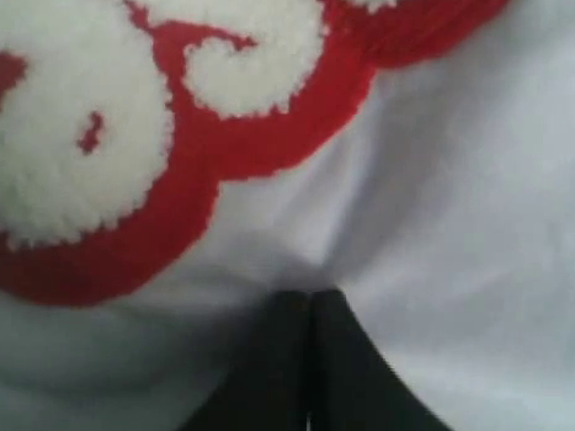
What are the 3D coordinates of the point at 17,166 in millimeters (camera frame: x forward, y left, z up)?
(108, 47, 9)

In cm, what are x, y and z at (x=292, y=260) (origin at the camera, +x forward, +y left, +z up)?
(11.8, -0.1, -0.9)

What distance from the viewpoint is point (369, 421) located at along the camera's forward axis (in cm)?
7.6

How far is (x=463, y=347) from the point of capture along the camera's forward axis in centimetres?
12.3

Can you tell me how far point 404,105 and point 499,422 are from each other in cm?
6.6

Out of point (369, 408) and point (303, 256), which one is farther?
point (303, 256)

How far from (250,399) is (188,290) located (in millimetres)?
40

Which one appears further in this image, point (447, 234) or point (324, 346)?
point (447, 234)

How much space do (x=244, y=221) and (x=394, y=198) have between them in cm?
2.9

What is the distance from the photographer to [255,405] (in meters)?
0.08

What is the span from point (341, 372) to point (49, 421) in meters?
0.07

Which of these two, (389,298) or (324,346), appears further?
(389,298)

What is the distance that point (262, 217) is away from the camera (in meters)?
0.12

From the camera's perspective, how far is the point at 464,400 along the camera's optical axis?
0.12 m

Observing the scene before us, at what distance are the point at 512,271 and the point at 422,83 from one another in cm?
4.1

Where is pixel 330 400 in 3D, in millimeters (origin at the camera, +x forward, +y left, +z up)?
(82, -6, -24)

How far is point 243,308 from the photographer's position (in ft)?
0.39

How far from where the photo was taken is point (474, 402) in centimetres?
12.5

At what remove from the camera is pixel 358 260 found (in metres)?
0.12

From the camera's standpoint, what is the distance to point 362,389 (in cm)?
8.3

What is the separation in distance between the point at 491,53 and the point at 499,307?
0.162 feet
